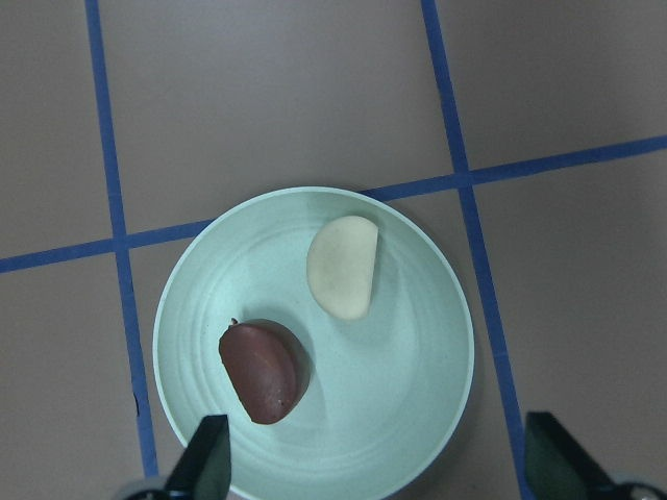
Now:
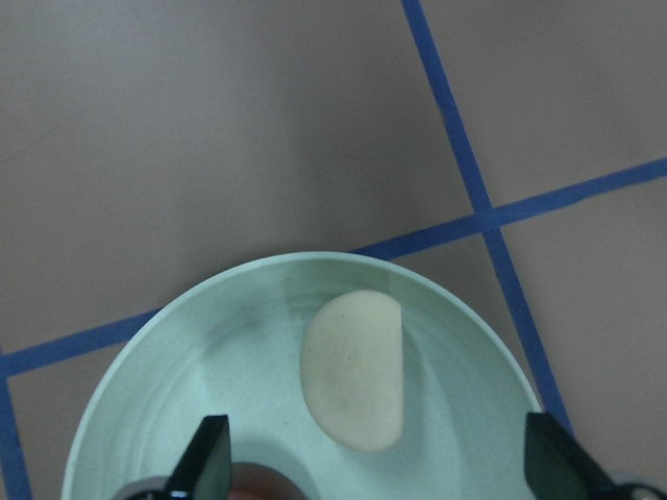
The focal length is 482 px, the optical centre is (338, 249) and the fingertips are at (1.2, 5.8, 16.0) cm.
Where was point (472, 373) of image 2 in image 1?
[430, 286]
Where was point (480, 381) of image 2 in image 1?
[435, 292]
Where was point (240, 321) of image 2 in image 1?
[274, 230]
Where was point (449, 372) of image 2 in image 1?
[415, 284]
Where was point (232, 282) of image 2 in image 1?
[269, 202]
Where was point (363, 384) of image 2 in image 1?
[345, 275]
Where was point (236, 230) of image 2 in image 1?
[279, 169]
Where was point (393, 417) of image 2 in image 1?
[362, 298]
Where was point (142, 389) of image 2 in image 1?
[208, 265]
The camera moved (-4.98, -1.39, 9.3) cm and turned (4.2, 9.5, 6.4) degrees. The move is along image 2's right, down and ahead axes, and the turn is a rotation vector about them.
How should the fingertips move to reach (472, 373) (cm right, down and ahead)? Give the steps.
In image 1: (430, 286)
Lens distortion: small
Without the rotation = (430, 286) rotated by (-4.2, -9.5, -6.4) degrees = (355, 315)
Parallax in x = 355 - 472 = -117 px
Pixels from centre = 355 - 338 = 17 px
Depth = (focal length * move right - pixels from centre * move ahead) / parallax = (482 * (-4.98) - 17 * 9.3) / (-117) = (-2400.36 - 158.1) / (-117) = -2558.46 / (-117) = 21.9 cm
Right of the camera = (x - centre x) * depth / focal length = (472 - 338) * 21.9 / 482 = 6.1 cm
Down from the camera = (y - centre y) * depth / focal length = (373 - 249) * 21.9 / 482 = 5.6 cm
Offset = (right, down, depth) - fingertips = (6.1, 5.6, 21.9) - (1.2, 5.8, 16.0) = (4.9, -0.2, 5.9) cm
Would the fingertips close on that exact spot? no
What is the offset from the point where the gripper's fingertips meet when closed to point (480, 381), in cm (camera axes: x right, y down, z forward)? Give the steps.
In image 1: (435, 292)
Lens distortion: small
Without the rotation = (435, 292) rotated by (-4.2, -9.5, -6.4) degrees = (360, 320)
Parallax in x = 360 - 480 = -120 px
Pixels from centre = 360 - 338 = 22 px
Depth = (focal length * move right - pixels from centre * move ahead) / parallax = (482 * (-4.98) - 22 * 9.3) / (-120) = (-2400.36 - 204.6) / (-120) = -2604.96 / (-120) = 21.7 cm
Right of the camera = (x - centre x) * depth / focal length = (480 - 338) * 21.7 / 482 = 6.4 cm
Down from the camera = (y - centre y) * depth / focal length = (381 - 249) * 21.7 / 482 = 5.9 cm
Offset = (right, down, depth) - fingertips = (6.4, 5.9, 21.7) - (1.2, 5.8, 16.0) = (5.2, 0.1, 5.7) cm
Would the fingertips close on that exact spot? no
